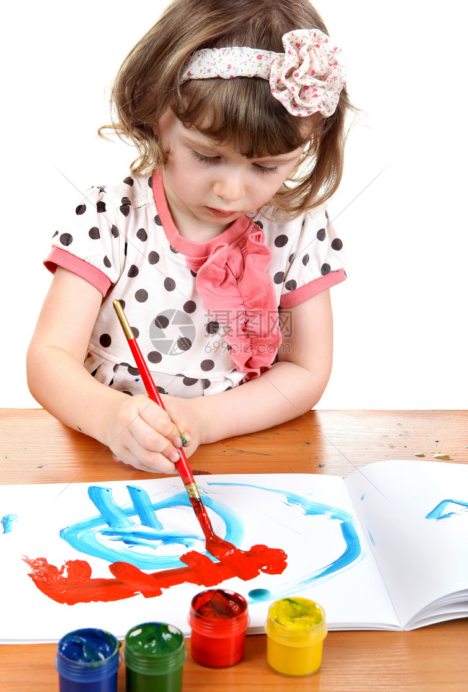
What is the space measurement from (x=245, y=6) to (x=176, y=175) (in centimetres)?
22

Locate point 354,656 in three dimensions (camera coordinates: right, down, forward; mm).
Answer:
(93, 239, 534)

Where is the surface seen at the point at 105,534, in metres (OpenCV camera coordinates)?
(-0.12, 0.18, 0.66)

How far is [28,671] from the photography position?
1.64ft

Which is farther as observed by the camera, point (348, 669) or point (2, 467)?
point (2, 467)

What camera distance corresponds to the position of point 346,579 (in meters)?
0.61

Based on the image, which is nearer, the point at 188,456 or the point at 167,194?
the point at 188,456

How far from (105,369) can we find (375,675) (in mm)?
633

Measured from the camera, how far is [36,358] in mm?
913

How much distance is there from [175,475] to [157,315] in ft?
1.00

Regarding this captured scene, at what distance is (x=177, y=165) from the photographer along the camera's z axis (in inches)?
33.8

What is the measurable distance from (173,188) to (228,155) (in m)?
0.14

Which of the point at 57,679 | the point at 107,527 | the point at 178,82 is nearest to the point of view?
the point at 57,679

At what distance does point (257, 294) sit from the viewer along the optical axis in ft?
3.34

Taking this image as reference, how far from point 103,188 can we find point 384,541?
630mm

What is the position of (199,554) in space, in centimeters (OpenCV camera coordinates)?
(-3, 19, 64)

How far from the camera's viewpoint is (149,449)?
28.5 inches

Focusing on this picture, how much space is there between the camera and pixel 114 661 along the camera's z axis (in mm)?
465

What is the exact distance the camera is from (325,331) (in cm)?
107

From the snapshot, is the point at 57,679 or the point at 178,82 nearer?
the point at 57,679

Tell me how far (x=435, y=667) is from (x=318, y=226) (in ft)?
2.26

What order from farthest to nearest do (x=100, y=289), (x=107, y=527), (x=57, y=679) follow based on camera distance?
(x=100, y=289), (x=107, y=527), (x=57, y=679)

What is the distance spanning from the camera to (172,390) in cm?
105
